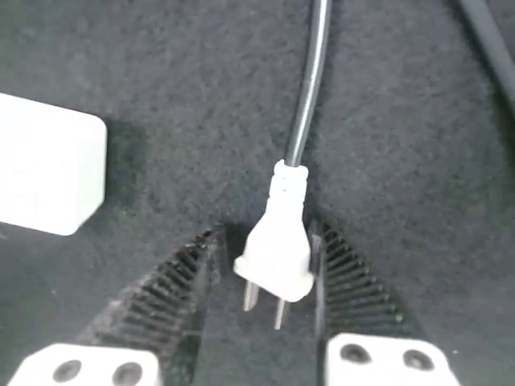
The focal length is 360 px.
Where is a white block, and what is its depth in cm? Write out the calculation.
Pixel: (52, 146)
Opposite edges: (48, 232), (53, 106)
Apparent span = √((53 - 48)² + (232 - 106)²) = 126 px
Physical span ≈ 3.4 cm
Depth = focal length · physical span / apparent span = 360 · 3.4 / 126 = 9.7 cm
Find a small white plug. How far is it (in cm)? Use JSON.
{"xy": [272, 263], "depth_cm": 10.7}
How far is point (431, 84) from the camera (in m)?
0.10
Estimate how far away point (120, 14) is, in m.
0.09
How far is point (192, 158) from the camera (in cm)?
10.8
